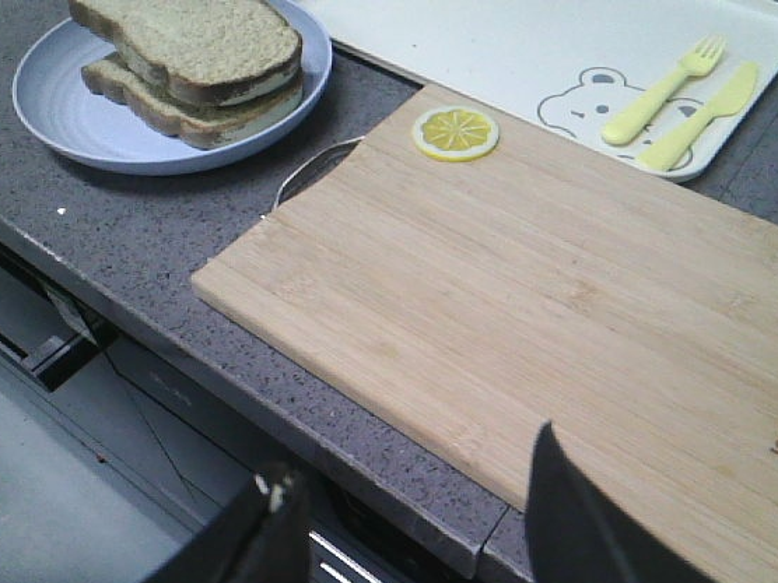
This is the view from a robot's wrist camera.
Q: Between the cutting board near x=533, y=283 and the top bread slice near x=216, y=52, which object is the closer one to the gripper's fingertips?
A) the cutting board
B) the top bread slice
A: A
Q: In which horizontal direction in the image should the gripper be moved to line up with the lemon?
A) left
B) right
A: B
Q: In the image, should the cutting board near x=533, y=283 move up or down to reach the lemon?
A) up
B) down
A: A
